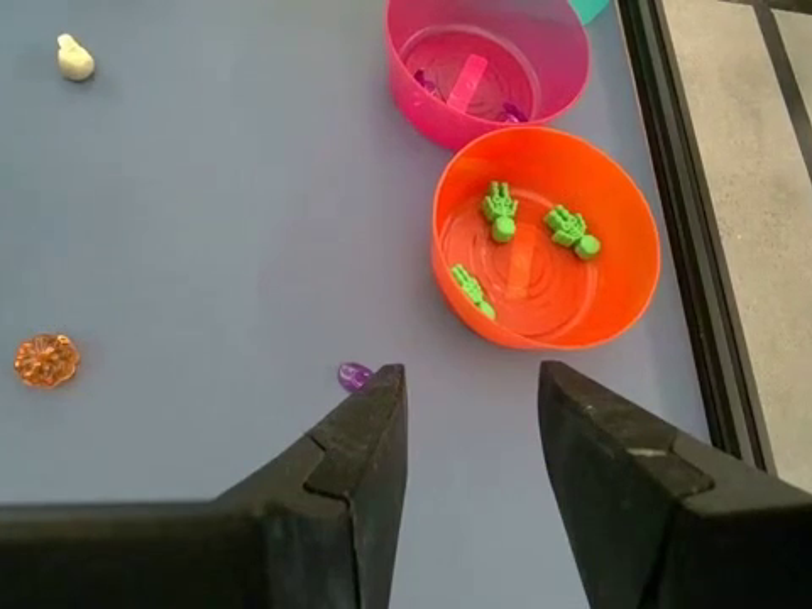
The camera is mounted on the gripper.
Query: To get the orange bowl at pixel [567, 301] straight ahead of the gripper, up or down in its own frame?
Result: down
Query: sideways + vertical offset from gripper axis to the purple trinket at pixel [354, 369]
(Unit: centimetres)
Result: left: 4.1, down: 6.9
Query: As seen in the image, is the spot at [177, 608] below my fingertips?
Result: Yep.
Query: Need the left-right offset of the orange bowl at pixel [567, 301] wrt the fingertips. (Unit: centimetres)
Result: right: 7.2
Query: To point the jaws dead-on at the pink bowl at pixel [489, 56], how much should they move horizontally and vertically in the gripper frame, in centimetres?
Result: right: 3.5, up: 7.9
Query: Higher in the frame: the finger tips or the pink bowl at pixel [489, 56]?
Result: The pink bowl at pixel [489, 56].
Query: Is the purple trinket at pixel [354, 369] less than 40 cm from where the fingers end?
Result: Yep.
